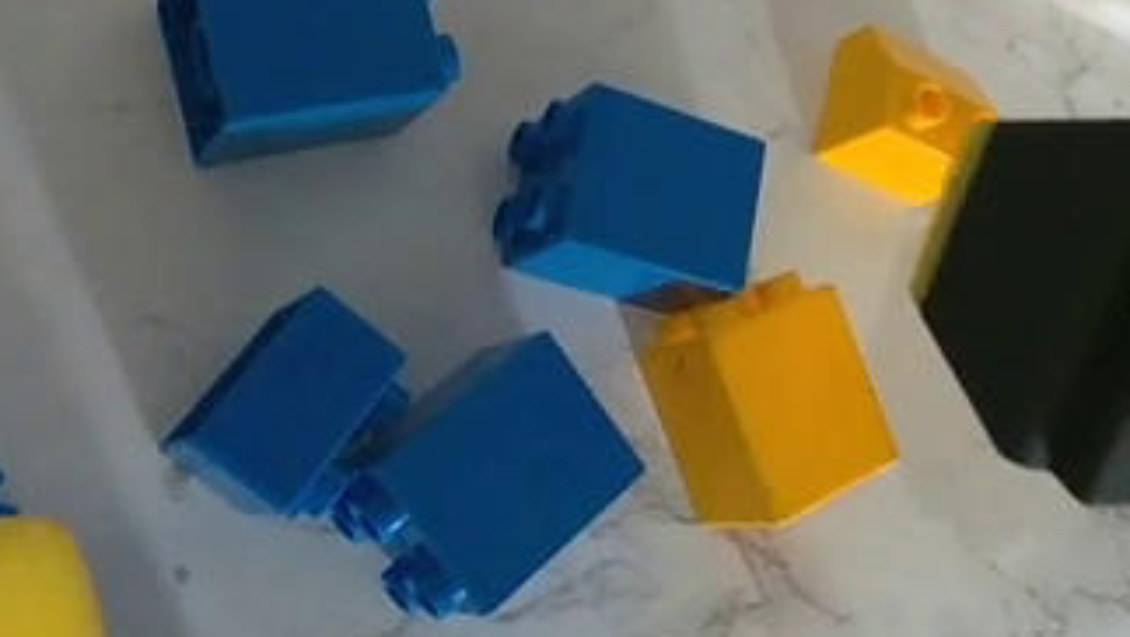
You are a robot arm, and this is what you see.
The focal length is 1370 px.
In a mirror-image copy of this photo, is the blue lego seen at column 302, row 40 to the left or right of the yellow block seen at column 760, row 386?

Right.

Which direction, as seen by the camera, would carry the blue lego seen at column 302, row 40 toward the yellow block seen at column 760, row 386 rather than away from it: right or left?

Right.

